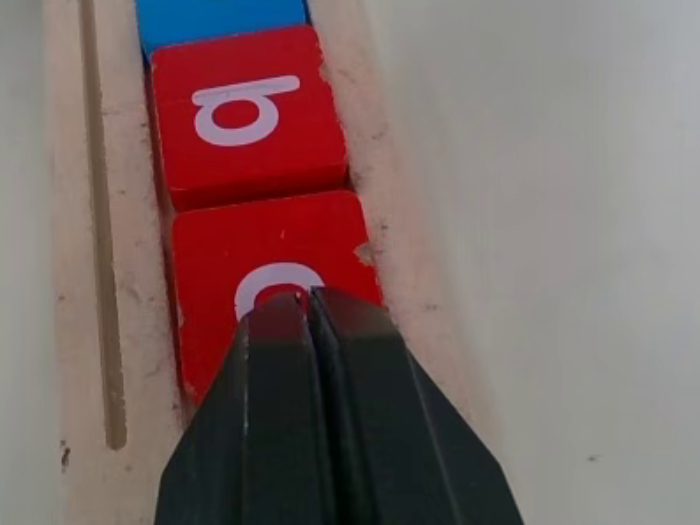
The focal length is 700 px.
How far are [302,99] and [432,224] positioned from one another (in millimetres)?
33

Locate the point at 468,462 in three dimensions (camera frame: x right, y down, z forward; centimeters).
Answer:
(1.1, 1.8, 6.6)

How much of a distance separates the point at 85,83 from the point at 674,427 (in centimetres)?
11.3

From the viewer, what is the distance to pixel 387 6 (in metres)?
0.146

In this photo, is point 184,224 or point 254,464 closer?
point 254,464

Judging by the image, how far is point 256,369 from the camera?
0.071 metres

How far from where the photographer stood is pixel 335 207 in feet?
0.349

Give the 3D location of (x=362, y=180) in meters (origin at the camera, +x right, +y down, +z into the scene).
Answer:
(0.002, -0.013, 0.113)

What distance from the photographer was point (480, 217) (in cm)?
12.8

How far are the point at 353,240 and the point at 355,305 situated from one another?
0.017 m

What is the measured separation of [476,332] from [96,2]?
92 millimetres

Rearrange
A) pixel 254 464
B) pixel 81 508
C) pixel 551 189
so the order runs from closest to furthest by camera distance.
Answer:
pixel 254 464, pixel 81 508, pixel 551 189

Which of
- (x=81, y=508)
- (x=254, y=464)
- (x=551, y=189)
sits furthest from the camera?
(x=551, y=189)

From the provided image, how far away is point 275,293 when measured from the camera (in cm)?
10.4

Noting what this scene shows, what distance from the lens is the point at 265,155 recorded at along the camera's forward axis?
10.7cm

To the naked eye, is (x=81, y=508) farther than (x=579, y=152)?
No

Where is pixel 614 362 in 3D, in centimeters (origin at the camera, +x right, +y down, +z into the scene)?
(4.2, 1.6, 11.8)

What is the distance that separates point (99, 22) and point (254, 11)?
0.030m

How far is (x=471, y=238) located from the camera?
12.6cm

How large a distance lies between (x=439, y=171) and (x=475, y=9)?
0.132ft

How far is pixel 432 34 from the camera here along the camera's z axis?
14.4 centimetres

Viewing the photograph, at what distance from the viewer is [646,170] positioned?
133 mm

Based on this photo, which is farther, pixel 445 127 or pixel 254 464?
pixel 445 127
